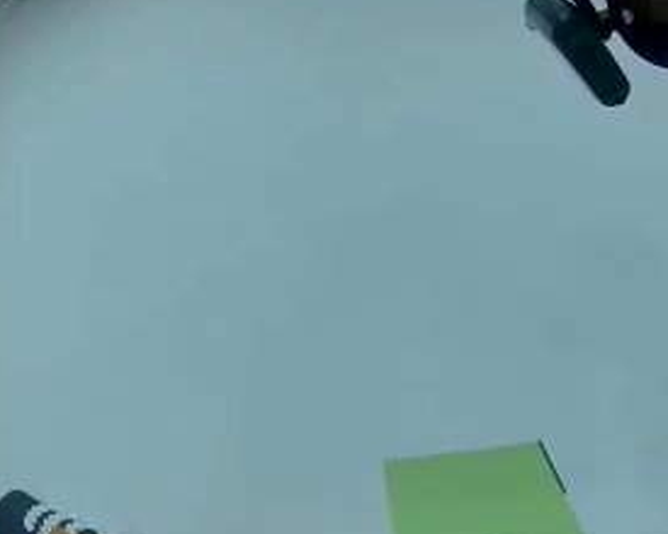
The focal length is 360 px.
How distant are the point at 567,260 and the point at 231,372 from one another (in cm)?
60.9

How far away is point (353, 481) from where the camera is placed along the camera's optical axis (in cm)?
53.4

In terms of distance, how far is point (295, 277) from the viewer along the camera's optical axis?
67.3 cm

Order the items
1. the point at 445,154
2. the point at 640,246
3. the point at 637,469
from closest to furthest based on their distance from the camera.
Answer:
the point at 637,469 < the point at 640,246 < the point at 445,154

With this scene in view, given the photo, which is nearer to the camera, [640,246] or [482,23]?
[640,246]

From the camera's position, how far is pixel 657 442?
366 mm

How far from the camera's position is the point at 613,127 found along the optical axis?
0.566 m

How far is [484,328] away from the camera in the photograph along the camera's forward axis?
530mm

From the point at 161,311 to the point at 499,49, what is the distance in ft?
2.778

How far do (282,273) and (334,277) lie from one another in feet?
0.316

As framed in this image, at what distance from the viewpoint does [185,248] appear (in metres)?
0.772

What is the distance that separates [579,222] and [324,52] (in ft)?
2.131

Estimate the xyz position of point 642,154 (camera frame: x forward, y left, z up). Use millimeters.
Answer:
(530, -540, 252)

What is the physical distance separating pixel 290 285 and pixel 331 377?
177mm

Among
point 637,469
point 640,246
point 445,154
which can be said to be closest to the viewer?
point 637,469

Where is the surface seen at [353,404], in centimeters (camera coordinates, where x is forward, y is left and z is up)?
(57.2, -2.3, -21.7)

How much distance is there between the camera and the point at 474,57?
2.318 feet

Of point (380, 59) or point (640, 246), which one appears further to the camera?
point (380, 59)

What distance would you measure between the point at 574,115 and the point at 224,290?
728 mm

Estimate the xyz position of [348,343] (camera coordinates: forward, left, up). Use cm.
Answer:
(60.4, -2.0, -12.3)

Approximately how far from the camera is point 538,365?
1.578 feet

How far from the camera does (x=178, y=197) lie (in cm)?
81.6
